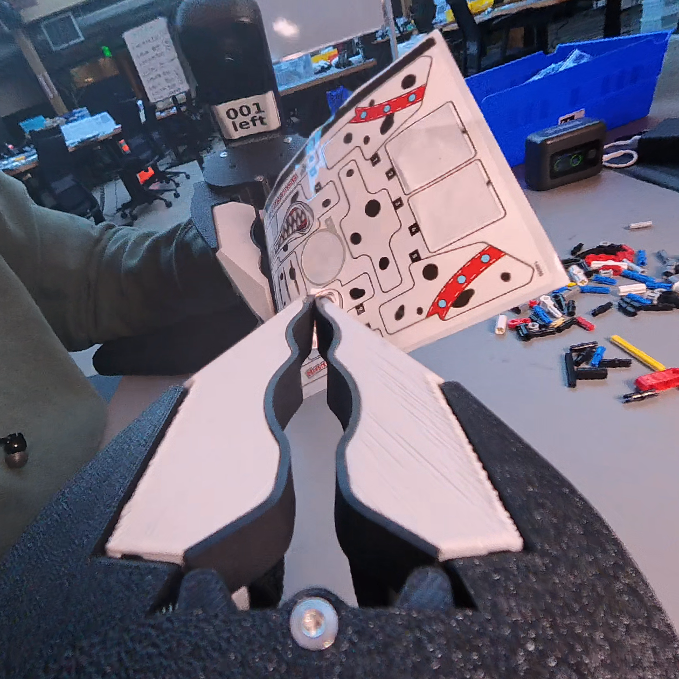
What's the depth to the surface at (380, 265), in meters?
Depth: 0.16 m.
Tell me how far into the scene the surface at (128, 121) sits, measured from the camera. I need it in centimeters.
Maybe 421 cm.
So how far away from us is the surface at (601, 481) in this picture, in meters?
Roughly 0.22 m.
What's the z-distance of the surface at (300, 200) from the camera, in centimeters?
Its depth is about 19 cm.
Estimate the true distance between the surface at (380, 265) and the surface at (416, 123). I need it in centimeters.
Close to 5 cm.
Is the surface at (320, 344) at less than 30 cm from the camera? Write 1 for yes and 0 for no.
1
